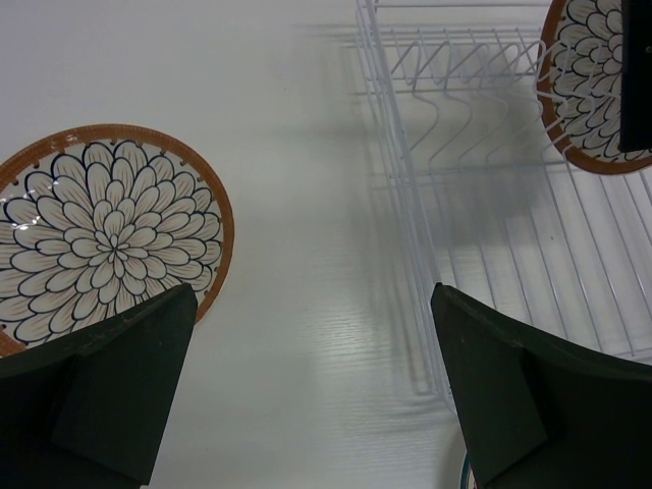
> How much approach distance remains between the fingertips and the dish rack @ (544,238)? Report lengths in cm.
17.8
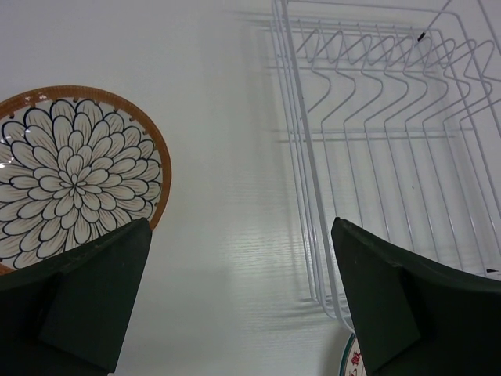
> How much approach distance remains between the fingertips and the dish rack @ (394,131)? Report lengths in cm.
25.2
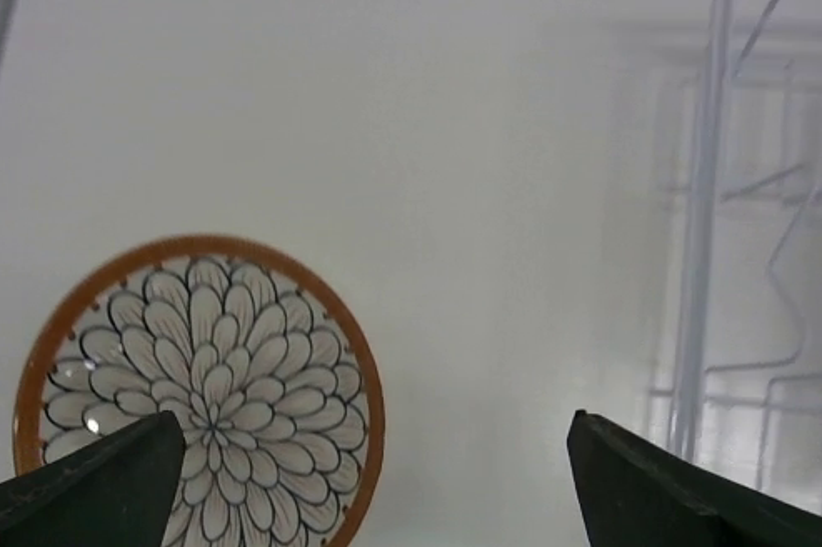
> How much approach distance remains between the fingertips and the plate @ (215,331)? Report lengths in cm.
16.0
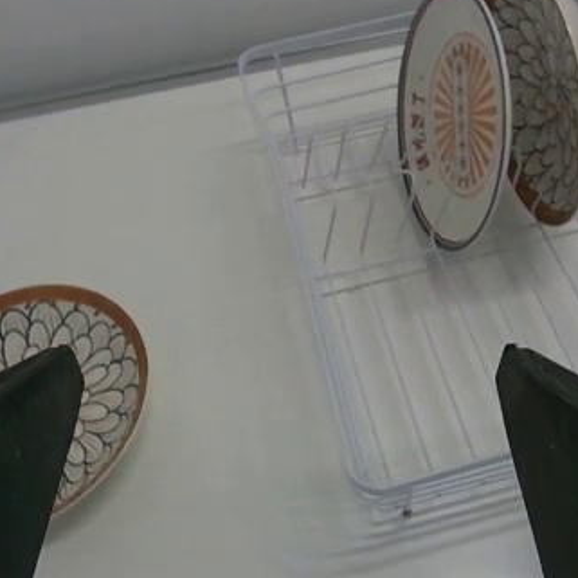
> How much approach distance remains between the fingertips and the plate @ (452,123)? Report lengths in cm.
36.6
